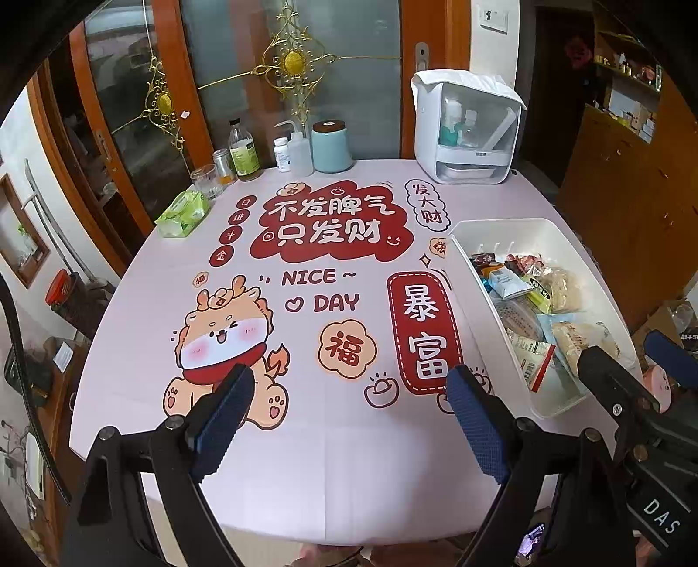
Looking through the camera, the spot at pixel (145, 150) is about 67 cm away.
Looking through the camera, the spot at pixel (432, 226) is about 51 cm away.
Looking through the camera, the spot at pixel (234, 98) is about 58 cm away.
Looking through the camera, the spot at pixel (381, 370) is about 34 cm away.
Looking through the camera, the spot at pixel (559, 184) is about 202 cm away.
Looking through the camera, the spot at pixel (295, 248) is about 49 cm away.
From the viewpoint of this photo, the spot at pixel (429, 274) is 43 cm away.
